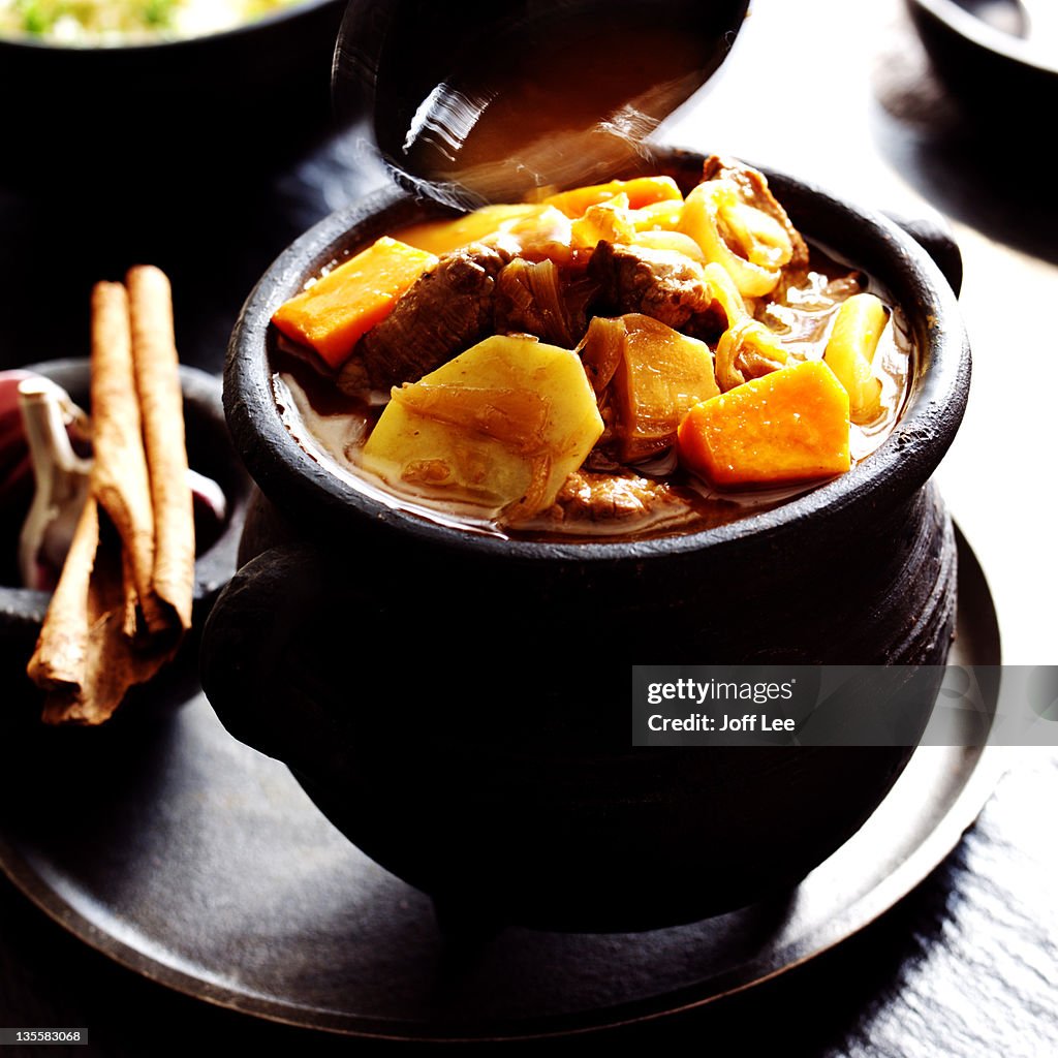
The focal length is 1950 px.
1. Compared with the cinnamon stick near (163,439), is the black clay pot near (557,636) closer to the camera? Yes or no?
yes
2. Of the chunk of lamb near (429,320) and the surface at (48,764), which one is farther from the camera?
the surface at (48,764)
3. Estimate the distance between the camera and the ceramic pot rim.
13.5 in
